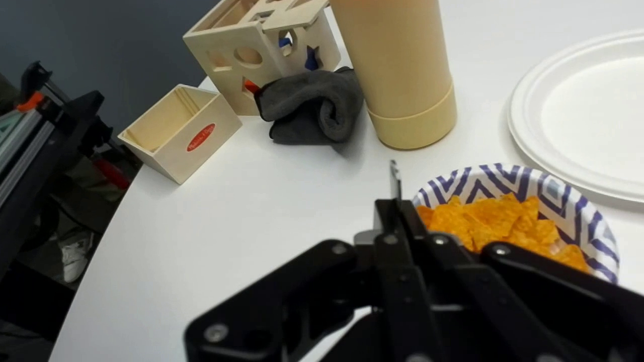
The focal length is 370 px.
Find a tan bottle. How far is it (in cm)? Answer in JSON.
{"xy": [390, 28], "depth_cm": 30.3}
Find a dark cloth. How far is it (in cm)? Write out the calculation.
Location: (312, 101)
Edges: (303, 73), (319, 144)
Size in the image = sqrt((319 - 303)^2 + (144 - 73)^2) = 73 px
Real size ≈ 9.1 cm
Distance = focal length * real size / size in the image = 370 * 9.1 / 73 = 46.1 cm
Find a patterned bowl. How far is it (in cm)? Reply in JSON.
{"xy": [484, 181], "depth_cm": 31.0}
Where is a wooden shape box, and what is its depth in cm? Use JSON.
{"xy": [182, 129], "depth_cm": 51.1}
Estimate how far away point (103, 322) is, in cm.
41.4
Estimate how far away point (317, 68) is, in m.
0.55
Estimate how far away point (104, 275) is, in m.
0.47
